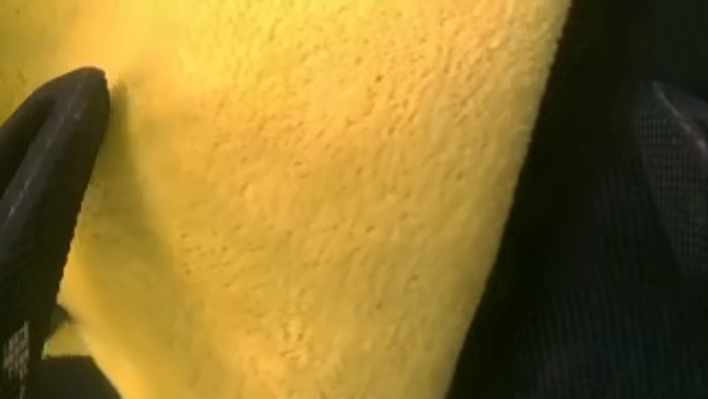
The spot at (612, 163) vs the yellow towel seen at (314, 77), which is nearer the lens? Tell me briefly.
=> Should be the yellow towel seen at (314, 77).
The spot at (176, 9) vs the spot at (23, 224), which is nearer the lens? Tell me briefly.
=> Should be the spot at (23, 224).
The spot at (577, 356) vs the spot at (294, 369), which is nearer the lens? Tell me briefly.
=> Should be the spot at (294, 369).
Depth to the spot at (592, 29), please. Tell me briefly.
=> 136 mm.
